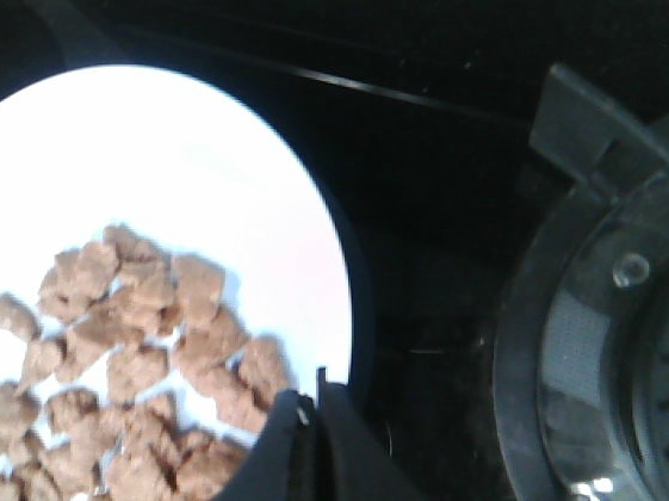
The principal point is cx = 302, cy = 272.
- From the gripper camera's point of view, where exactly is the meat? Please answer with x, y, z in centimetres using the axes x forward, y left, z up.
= (21.0, 6.6, -3.1)
